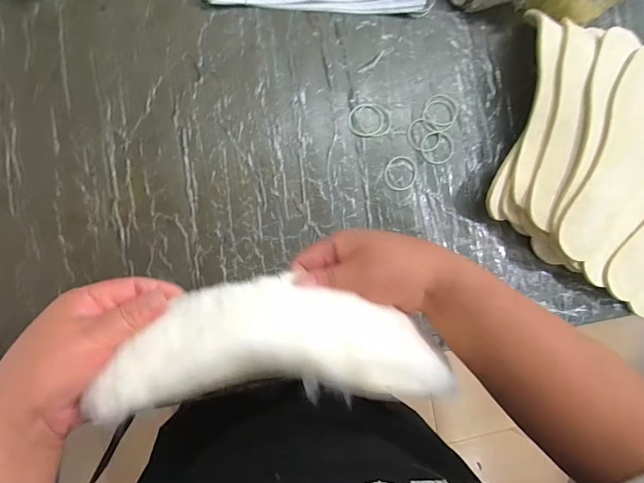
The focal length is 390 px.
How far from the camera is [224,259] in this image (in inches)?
17.20

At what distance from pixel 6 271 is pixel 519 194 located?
56.8 centimetres

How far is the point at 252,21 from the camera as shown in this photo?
457 mm

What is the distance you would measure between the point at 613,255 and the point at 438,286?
1.054ft

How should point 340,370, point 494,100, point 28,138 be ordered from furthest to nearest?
point 494,100 > point 28,138 > point 340,370

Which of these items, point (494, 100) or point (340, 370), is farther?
point (494, 100)

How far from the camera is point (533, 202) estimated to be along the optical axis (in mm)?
443

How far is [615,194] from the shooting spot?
1.444 ft

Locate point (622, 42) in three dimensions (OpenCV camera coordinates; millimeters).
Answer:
(347, -229, 445)

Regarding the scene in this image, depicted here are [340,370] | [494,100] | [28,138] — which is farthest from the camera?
[494,100]

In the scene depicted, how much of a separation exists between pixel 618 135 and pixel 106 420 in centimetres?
54.9

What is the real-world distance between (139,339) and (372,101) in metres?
0.366

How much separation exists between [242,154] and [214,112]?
0.192 ft

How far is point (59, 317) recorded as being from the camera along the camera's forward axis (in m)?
0.254

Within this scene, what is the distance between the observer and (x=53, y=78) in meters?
0.427

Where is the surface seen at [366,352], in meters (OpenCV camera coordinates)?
(0.027, 0.066, 0.230)

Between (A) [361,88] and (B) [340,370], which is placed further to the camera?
(A) [361,88]

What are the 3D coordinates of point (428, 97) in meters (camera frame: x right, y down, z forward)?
(0.131, -0.177, 0.475)

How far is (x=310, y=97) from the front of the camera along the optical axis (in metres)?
0.461

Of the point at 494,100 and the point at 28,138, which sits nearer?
the point at 28,138

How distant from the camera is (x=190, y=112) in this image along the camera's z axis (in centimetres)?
44.3

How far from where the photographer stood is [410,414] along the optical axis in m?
0.513

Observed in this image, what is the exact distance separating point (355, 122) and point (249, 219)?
0.569 feet
